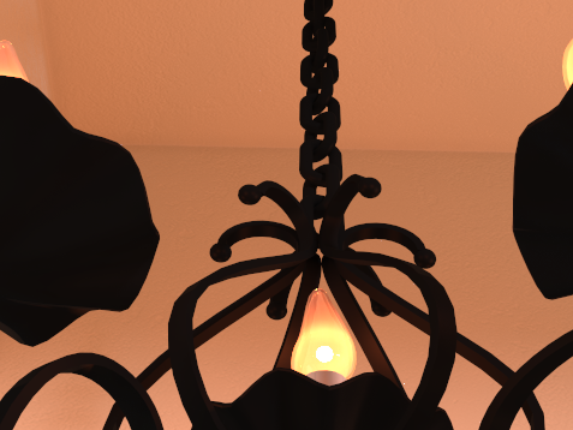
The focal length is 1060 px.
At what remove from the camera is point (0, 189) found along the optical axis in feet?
1.24

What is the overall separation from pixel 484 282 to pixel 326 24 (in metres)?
0.48

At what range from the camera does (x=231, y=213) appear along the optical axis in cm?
140

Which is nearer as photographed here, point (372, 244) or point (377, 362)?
point (377, 362)

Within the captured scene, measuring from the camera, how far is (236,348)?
1194mm

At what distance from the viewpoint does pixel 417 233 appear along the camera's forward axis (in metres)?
1.37

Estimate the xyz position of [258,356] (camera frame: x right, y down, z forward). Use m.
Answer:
(-0.03, 0.16, 1.19)

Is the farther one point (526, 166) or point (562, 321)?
point (562, 321)

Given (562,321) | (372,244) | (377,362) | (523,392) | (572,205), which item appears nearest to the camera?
(572,205)

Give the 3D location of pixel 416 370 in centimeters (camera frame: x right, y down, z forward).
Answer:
(14, 17, 117)

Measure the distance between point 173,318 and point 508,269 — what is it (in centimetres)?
87

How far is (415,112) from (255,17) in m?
0.27

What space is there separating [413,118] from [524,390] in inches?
43.3

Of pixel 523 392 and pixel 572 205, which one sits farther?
pixel 523 392

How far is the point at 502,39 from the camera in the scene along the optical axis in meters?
1.41

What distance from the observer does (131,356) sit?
118 centimetres

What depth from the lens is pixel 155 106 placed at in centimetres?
149

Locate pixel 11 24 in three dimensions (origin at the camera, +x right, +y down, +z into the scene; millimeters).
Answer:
(-324, -225, 1256)

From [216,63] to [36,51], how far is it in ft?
0.78

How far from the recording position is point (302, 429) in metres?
0.50

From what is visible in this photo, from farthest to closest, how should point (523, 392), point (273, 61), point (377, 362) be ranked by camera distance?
1. point (273, 61)
2. point (377, 362)
3. point (523, 392)

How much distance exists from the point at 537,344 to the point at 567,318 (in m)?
0.06

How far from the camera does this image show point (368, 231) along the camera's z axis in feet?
2.27
